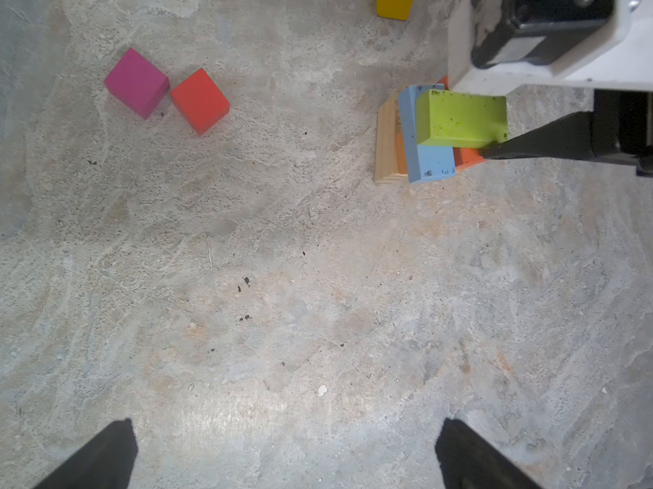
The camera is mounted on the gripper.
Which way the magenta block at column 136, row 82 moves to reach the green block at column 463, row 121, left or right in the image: right.
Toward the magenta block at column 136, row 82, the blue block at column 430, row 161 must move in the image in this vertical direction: up.
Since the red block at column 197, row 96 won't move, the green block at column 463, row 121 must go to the left in the image to meet it.
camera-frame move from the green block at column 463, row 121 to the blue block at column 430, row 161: 1.6 centimetres to the left, 2.2 centimetres down and 1.1 centimetres forward
